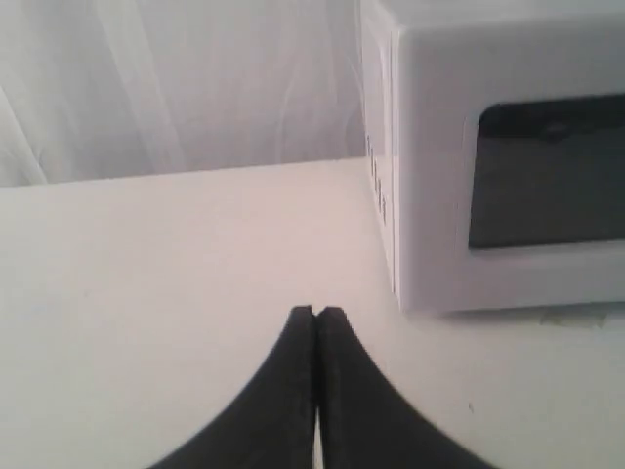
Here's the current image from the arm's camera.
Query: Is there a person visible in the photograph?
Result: No, there is not.
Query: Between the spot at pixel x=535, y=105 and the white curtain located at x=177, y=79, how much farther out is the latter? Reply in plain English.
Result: In this image, the white curtain located at x=177, y=79 is behind the spot at pixel x=535, y=105 by roughly 13.9 inches.
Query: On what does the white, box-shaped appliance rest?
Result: On a pale, flat surface.
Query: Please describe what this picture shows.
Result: The picture shows a white, box-shaped appliance with a dark front panel on a pale surface, with sheer whitish fabric behind and a dark, pointed gripper in the foreground.
